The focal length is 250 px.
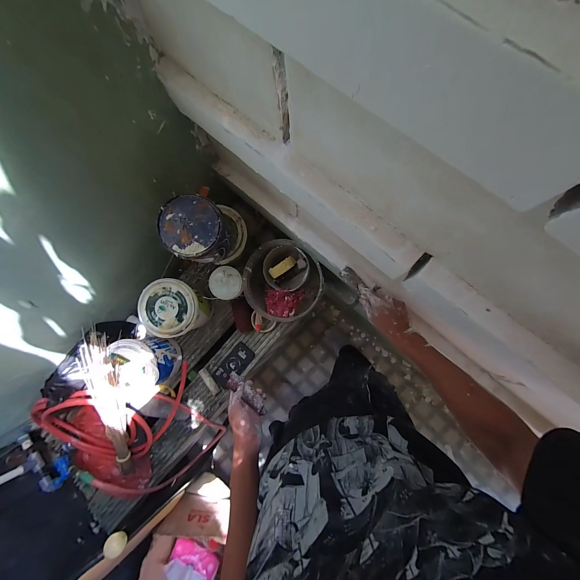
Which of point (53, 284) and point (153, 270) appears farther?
point (153, 270)

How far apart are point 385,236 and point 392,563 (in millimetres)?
361

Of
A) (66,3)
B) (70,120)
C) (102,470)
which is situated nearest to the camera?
(66,3)

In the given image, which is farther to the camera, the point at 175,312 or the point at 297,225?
the point at 175,312

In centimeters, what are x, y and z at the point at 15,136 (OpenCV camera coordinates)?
(-41.7, -23.4, 38.2)

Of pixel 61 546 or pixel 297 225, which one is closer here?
pixel 297 225

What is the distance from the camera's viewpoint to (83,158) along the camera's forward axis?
47.4 cm

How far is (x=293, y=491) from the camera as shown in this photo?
1.081 ft

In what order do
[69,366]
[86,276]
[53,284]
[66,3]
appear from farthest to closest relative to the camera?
1. [69,366]
2. [86,276]
3. [53,284]
4. [66,3]

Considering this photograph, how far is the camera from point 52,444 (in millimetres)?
946

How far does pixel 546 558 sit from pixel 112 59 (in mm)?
748

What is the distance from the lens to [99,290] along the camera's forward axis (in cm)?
72.9

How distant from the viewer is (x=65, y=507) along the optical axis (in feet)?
2.783

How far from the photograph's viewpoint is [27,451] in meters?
0.807

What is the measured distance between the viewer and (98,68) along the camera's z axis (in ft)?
1.312

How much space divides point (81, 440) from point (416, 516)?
118.4cm

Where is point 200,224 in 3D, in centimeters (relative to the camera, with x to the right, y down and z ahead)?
(-21.5, -15.8, 60.3)

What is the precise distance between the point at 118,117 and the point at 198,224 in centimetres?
23.5

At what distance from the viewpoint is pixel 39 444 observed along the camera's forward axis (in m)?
0.891

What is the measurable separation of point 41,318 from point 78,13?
0.639 meters

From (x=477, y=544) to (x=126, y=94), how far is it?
74.1 centimetres

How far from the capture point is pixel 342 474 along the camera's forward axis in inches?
12.90

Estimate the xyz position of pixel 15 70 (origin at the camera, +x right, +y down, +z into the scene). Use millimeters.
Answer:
(-370, -297, 338)
